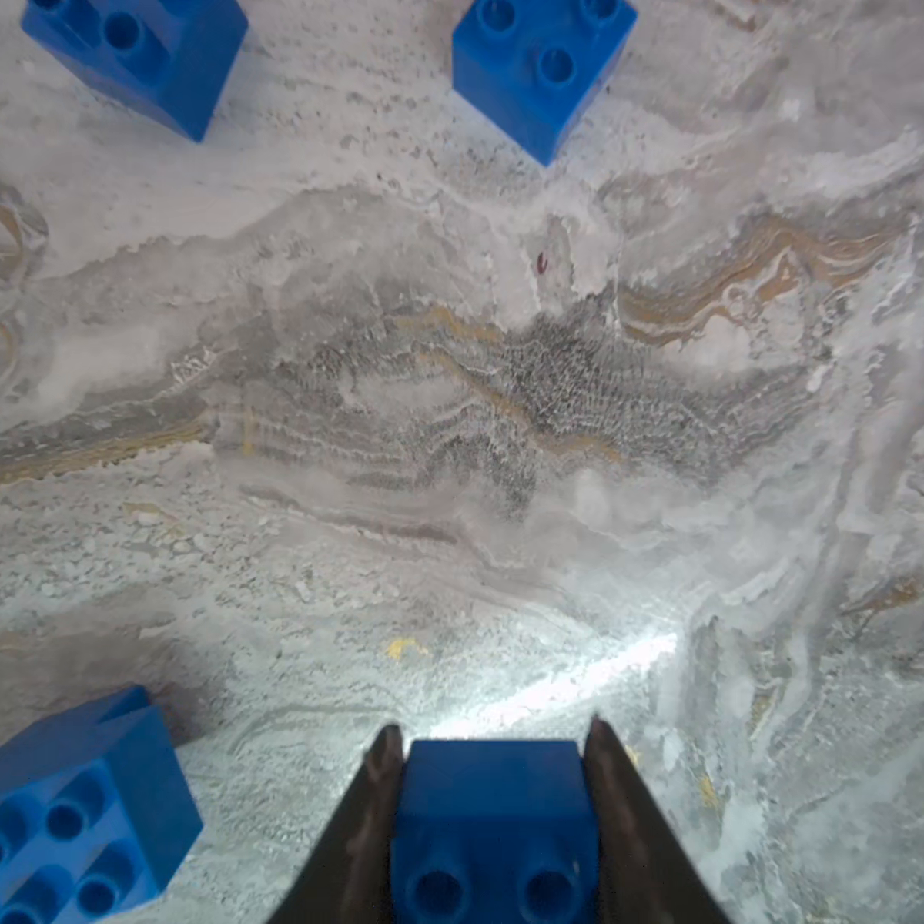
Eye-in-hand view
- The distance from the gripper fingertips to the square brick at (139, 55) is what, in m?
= 0.151
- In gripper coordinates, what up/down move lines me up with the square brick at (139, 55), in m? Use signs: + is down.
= -0.109
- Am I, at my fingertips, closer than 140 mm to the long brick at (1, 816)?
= Yes
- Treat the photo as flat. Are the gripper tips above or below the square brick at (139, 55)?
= Below
